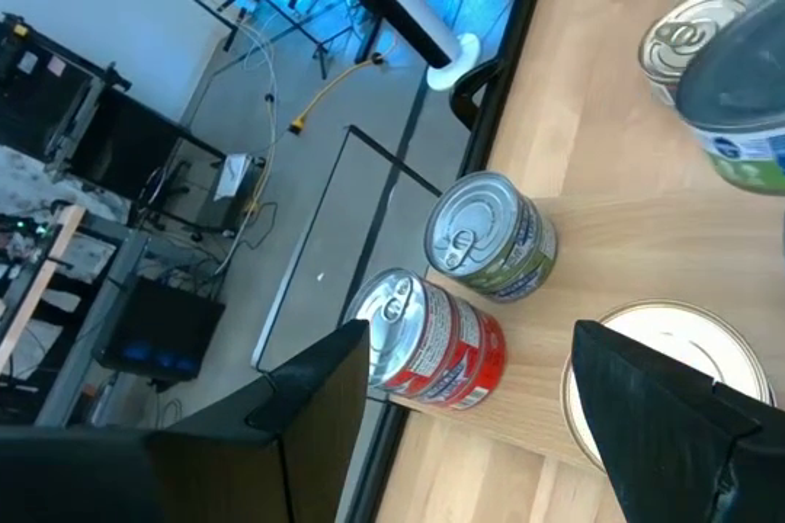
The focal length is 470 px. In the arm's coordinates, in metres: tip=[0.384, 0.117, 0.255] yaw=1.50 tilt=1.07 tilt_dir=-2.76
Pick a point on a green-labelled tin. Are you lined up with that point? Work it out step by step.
Green-labelled tin: at (489, 241)
Where the gripper would land if lowered vertically: (697, 469)
Offset right in the picture ≈ -0.079 m
Offset up in the picture ≈ 0.151 m
Picture right, in the arm's axes = (cos(yaw), sin(yaw)) = (cos(1.50), sin(1.50)) = (0.071, 0.997)
Picture up, in the arm's axes = (-sin(yaw), cos(yaw)) = (-0.997, 0.071)
Move = offset right * picture right + offset up * picture up = -0.079 * (0.071, 0.997) + 0.151 * (-0.997, 0.071) = (-0.156, -0.068) m
New position = tip + move = (0.384, 0.117) + (-0.156, -0.068) = (0.228, 0.049) m
Distance to move = sqrt((-0.156)^2 + (-0.068)^2) = 0.170 m
Lined up (within 0.02 m)? 0.170 >= 0.02, so no
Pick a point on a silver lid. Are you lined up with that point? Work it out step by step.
Silver lid: at (476, 211)
Where the gripper would land if lowered vertically: (697, 469)
Offset right in the picture ≈ -0.087 m
Offset up in the picture ≈ 0.181 m
Picture right, in the arm's axes = (cos(yaw), sin(yaw)) = (cos(1.50), sin(1.50)) = (0.071, 0.997)
Picture up, in the arm's axes = (-sin(yaw), cos(yaw)) = (-0.997, 0.071)
Move = offset right * picture right + offset up * picture up = -0.087 * (0.071, 0.997) + 0.181 * (-0.997, 0.071) = (-0.187, -0.074) m
New position = tip + move = (0.384, 0.117) + (-0.187, -0.074) = (0.197, 0.043) m
Distance to move = sqrt((-0.187)^2 + (-0.074)^2) = 0.201 m
Lined up (within 0.02 m)? 0.201 >= 0.02, so no
